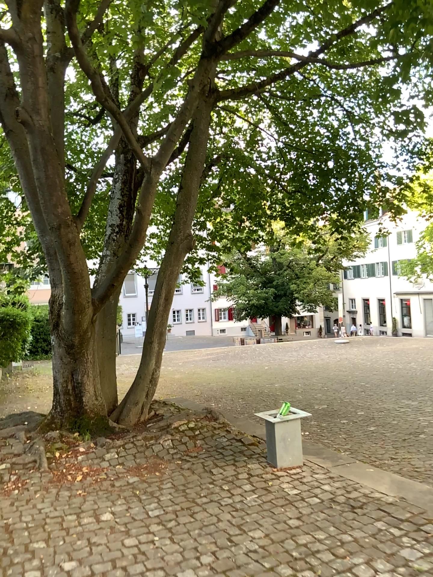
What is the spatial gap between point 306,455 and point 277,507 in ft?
3.79

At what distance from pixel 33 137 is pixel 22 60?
572 mm

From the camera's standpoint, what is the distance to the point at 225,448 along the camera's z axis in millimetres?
4242

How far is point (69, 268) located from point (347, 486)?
2955mm

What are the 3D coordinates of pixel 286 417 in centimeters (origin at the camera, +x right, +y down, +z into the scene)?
(59, 111, 397)

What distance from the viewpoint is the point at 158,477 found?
145 inches

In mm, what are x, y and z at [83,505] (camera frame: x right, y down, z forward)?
(-888, 1498, 3232)

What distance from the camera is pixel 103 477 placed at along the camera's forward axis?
372 centimetres

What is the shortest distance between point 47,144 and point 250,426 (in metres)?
3.23

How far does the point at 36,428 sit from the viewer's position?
15.8ft

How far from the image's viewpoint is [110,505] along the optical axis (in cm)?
322

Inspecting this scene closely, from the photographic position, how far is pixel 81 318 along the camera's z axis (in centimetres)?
472

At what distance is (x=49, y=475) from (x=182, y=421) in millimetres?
1551

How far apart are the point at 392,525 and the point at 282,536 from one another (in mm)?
659

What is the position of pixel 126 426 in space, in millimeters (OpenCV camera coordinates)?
(-901, 1452, 4852)

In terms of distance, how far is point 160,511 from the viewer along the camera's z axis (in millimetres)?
3088

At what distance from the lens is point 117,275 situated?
14.7ft

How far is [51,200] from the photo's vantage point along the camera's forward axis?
3.94m
